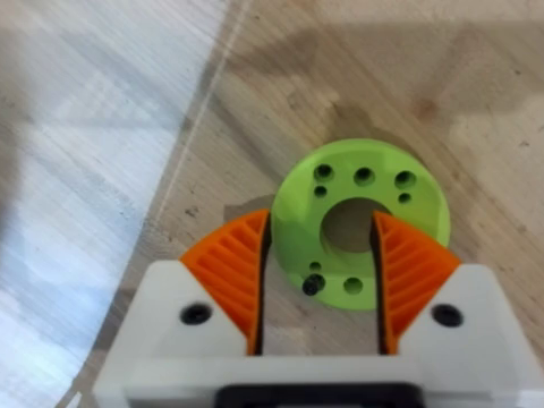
Query: Guess how far the point at (x=496, y=164) is from the lens.
[1] 7.9 inches
[2] 17.3 inches
Result: 1
Query: If you measured straight from the lime-green disc seen at (x=360, y=221) to the point at (x=496, y=164) with a ruler, what would you get?
[1] 5.0 inches
[2] 1.7 inches
[3] 2.9 inches
Result: 3
Query: is the camera less than 13 inches away from the lime-green disc seen at (x=360, y=221)
[1] Yes
[2] No
Result: 1
Query: Tell me the distance from the viewpoint to the point at (x=229, y=167).
[1] 8.8 inches
[2] 19.0 inches
Result: 1
